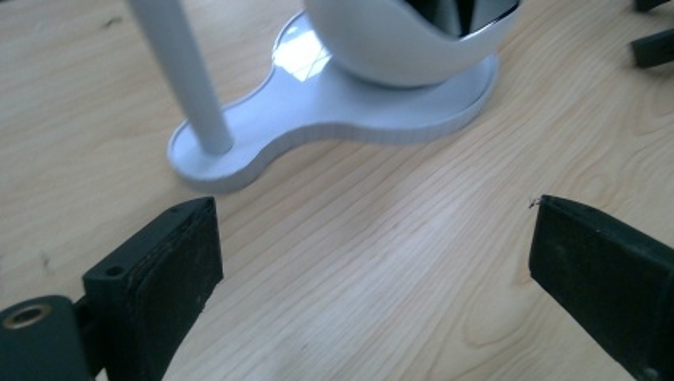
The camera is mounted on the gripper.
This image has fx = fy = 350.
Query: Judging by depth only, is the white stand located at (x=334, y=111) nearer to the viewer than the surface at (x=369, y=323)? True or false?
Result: False
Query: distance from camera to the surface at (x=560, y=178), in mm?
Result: 214 mm
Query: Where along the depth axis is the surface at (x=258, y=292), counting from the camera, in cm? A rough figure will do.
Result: 17 cm
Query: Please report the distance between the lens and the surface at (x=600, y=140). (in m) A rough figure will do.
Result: 0.23 m
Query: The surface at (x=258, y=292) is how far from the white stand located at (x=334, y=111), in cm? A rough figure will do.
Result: 12 cm
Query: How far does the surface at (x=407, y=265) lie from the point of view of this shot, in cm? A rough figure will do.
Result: 18 cm
